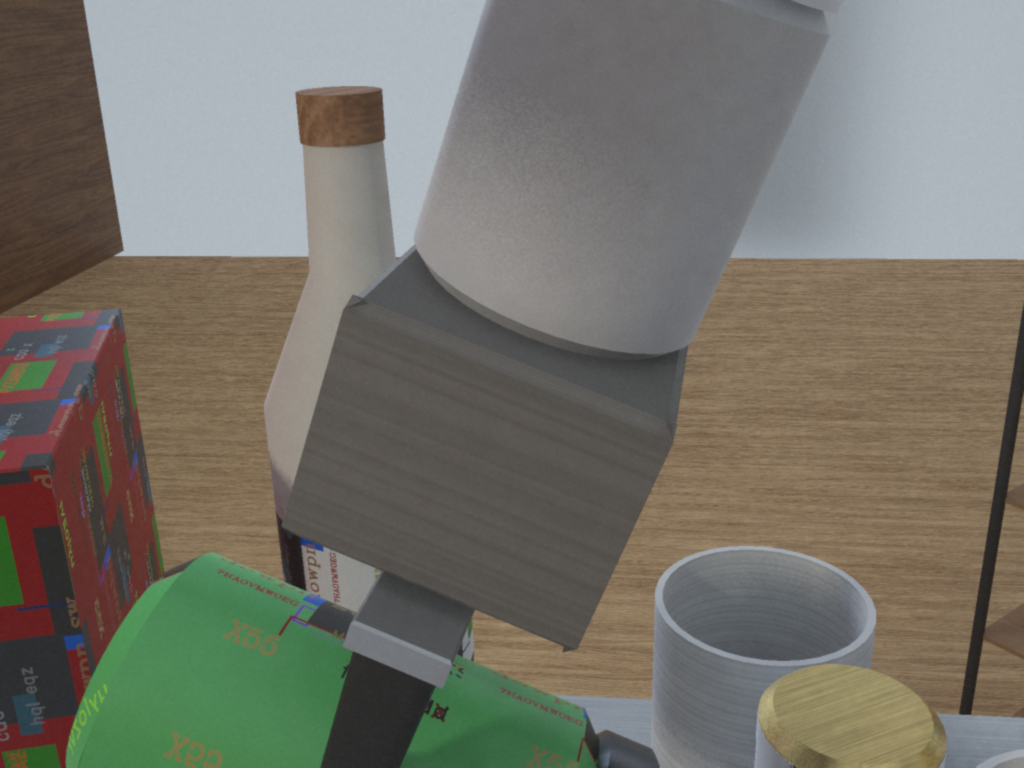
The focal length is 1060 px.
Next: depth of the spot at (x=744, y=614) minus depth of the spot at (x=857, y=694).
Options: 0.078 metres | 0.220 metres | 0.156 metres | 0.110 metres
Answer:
0.156 metres
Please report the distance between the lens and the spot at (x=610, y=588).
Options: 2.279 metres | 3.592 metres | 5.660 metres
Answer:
2.279 metres
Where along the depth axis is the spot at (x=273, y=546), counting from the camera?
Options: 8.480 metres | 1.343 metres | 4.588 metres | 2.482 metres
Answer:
2.482 metres
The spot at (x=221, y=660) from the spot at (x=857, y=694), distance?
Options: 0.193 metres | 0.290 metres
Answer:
0.193 metres
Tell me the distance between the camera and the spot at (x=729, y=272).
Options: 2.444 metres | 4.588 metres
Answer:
4.588 metres
